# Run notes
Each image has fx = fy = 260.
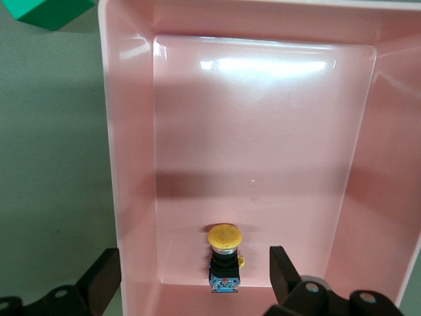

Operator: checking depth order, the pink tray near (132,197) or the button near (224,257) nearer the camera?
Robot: The pink tray is nearer.
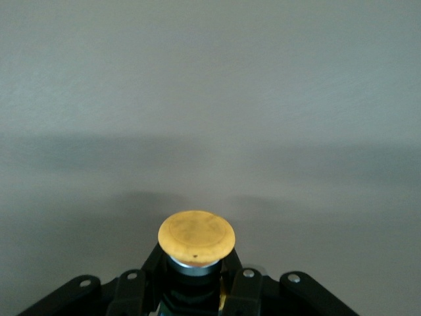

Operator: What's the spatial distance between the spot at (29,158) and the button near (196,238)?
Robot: Straight line: 188 mm.
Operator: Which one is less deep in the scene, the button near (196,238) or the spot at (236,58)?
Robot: Going with the button near (196,238).
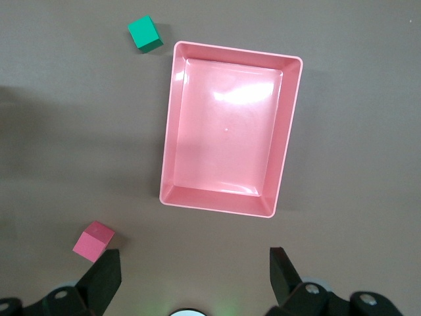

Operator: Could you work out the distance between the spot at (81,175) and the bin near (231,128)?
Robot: About 385 mm, straight-line.
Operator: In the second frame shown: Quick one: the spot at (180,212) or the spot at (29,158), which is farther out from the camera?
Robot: The spot at (29,158) is farther.
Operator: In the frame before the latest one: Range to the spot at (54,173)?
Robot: Approximately 222 mm.
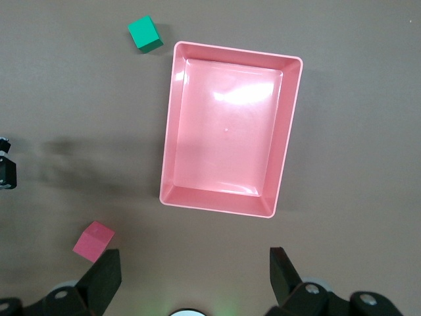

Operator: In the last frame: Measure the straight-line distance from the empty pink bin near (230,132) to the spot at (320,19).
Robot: 310 mm
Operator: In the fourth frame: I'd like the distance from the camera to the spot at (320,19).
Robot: The camera is 546 mm from the spot at (320,19).
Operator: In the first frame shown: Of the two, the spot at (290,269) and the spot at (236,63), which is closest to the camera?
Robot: It's the spot at (290,269).
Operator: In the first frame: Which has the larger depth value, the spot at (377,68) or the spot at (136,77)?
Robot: The spot at (377,68) is farther.
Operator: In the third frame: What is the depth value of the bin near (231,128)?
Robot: It's 595 mm away.
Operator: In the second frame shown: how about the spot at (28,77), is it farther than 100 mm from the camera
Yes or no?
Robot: yes
